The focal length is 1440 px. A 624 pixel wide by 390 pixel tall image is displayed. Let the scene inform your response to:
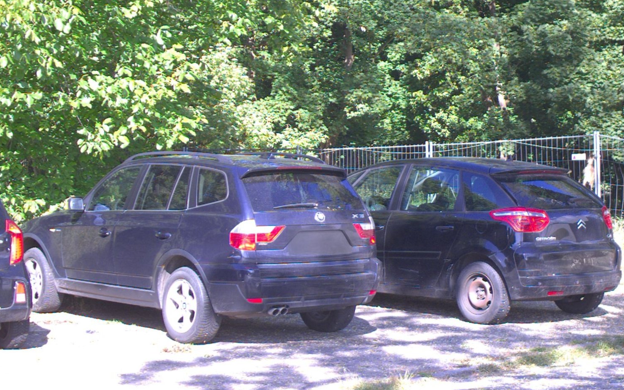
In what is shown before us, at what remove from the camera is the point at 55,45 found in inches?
745

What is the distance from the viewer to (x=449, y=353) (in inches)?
492

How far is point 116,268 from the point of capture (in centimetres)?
1360

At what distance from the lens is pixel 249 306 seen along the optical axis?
12.2m

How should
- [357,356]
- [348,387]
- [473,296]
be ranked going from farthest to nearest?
[473,296] → [357,356] → [348,387]

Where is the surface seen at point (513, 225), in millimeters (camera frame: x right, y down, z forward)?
(1986, 294, 14148)

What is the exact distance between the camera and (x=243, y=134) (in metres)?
31.3

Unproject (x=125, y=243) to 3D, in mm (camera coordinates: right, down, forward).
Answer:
(-1736, 450, 13452)

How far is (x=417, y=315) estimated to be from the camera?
1526cm

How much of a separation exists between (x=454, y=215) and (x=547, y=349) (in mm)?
2385

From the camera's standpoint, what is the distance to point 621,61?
37.9 metres

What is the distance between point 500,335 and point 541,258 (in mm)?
871

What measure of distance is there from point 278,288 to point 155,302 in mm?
1559

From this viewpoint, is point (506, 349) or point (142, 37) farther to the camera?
point (142, 37)

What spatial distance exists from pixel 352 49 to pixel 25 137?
22618mm

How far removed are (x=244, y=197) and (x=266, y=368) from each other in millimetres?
1641

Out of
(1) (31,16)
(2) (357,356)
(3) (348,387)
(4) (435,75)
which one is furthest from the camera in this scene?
(4) (435,75)

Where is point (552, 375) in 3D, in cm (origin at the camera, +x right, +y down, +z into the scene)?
(191, 143, 1138)

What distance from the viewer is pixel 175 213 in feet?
43.2

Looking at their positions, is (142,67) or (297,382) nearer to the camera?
(297,382)

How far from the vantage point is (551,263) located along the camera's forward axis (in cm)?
1397

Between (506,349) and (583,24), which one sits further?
(583,24)

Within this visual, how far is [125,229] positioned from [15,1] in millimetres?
6450
